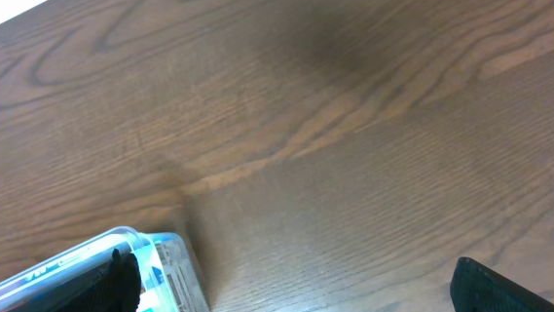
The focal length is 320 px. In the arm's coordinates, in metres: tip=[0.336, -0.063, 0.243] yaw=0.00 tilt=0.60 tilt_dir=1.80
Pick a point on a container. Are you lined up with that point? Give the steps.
Container: at (74, 261)
Where the gripper would land if lowered vertically: (333, 234)
Error right in the picture ≈ -0.221 m
Error up in the picture ≈ -0.022 m
Picture right, in the arm's axes = (cos(yaw), sin(yaw)) = (cos(0.00), sin(0.00)) = (1.000, 0.000)
Picture up, in the arm's axes = (-sin(yaw), cos(yaw)) = (0.000, 1.000)
Move = error right * picture right + error up * picture up = -0.221 * (1.000, 0.000) + (-0.022) * (0.000, 1.000) = (-0.221, -0.022) m
Goal = tip + move = (0.336, -0.063) + (-0.221, -0.022) = (0.115, -0.085) m
Distance to move = sqrt((-0.221)^2 + (-0.022)^2) = 0.222 m
Lined up (within 0.02 m)? 0.222 >= 0.02, so no
